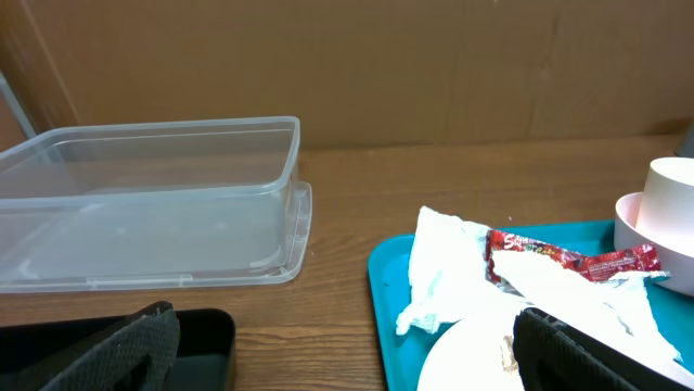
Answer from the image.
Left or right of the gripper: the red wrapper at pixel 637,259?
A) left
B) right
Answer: B
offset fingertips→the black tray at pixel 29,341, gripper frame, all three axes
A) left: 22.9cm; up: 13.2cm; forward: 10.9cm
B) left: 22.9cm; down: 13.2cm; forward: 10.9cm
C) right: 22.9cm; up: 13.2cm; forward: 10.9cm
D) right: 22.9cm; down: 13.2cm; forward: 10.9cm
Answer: B
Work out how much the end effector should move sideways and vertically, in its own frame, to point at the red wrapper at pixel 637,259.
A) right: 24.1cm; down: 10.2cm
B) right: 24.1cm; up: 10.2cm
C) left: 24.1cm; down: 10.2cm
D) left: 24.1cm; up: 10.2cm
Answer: A
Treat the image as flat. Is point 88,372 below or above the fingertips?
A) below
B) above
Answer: A
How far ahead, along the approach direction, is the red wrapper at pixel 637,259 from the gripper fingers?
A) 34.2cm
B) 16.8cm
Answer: B
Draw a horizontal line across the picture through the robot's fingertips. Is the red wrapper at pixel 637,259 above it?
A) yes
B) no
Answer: A
